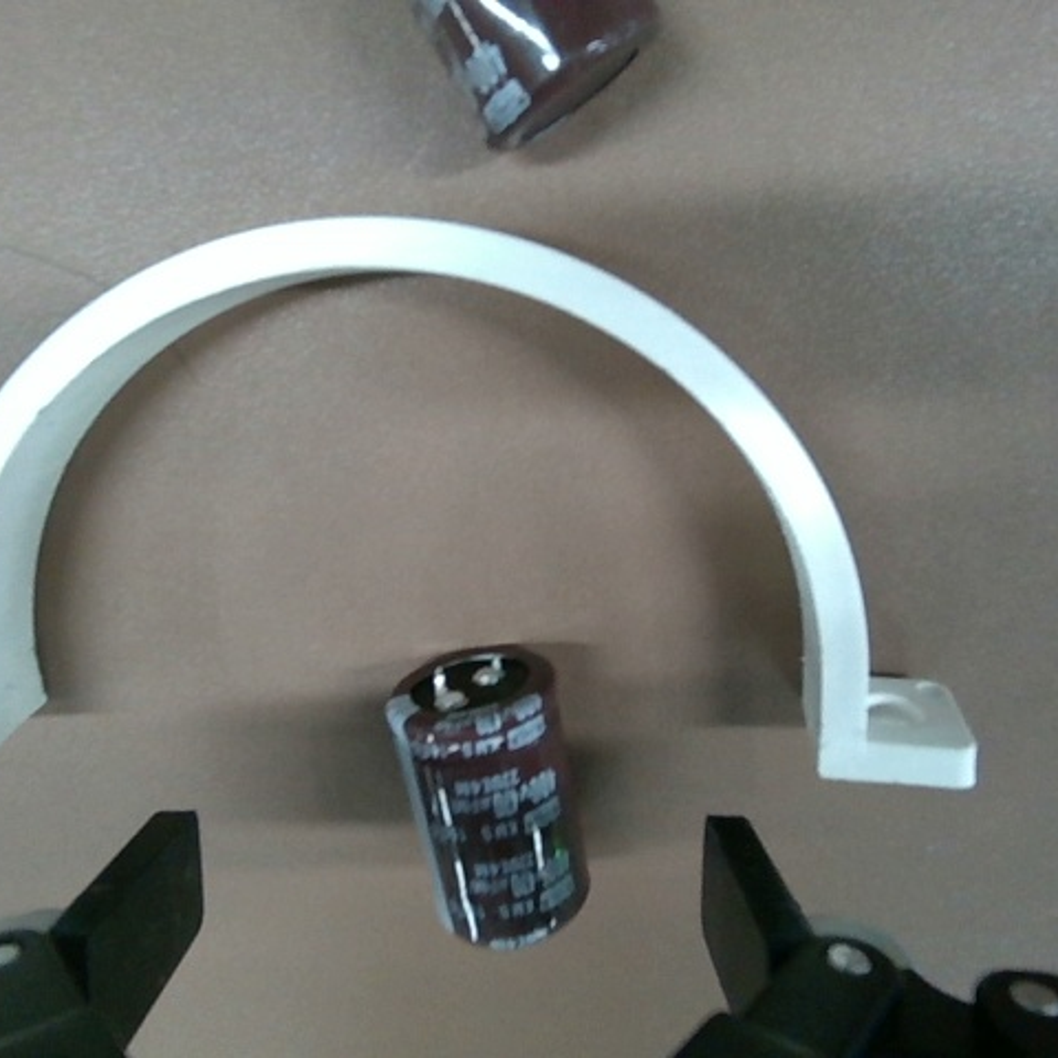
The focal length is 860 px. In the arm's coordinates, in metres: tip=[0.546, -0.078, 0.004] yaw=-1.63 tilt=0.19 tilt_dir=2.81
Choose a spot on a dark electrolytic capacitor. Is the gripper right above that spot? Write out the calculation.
Dark electrolytic capacitor: at (477, 726)
Where the gripper would land: (451, 861)
Gap right in the image: about 0.008 m
Gap up in the image: about 0.038 m
Image right, in the arm's axes = (cos(yaw), sin(yaw)) = (cos(-1.63), sin(-1.63)) = (-0.059, -0.998)
Image up, in the arm's axes = (-sin(yaw), cos(yaw)) = (0.998, -0.059)
Move = gap right * image right + gap up * image up = 0.008 * (-0.059, -0.998) + 0.038 * (0.998, -0.059) = (0.037, -0.010) m
Target = tip + move = (0.546, -0.078) + (0.037, -0.010) = (0.583, -0.088) m
Length of the move = sqrt(0.037^2 + (-0.010)^2) = 0.038 m
Lined up (within 0.02 m)? 0.038 >= 0.02, so no
